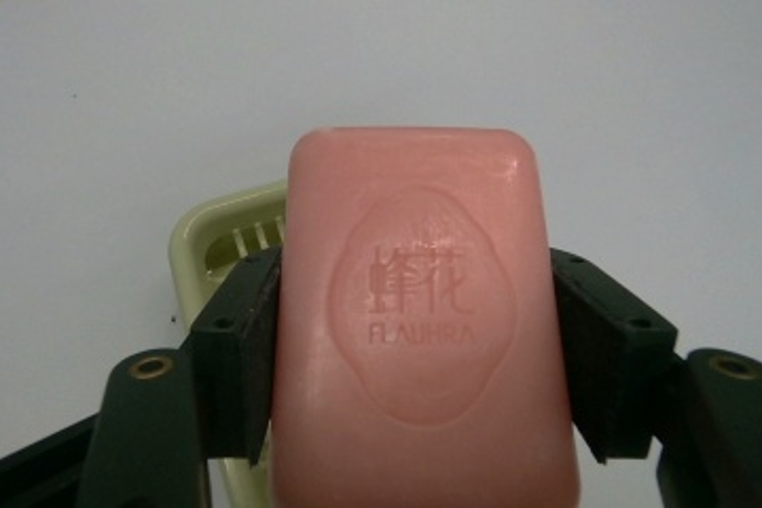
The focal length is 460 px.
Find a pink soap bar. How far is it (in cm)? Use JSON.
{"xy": [424, 422], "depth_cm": 6.6}
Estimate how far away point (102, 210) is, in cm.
20.4
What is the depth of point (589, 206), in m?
0.223
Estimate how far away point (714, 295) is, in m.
0.205
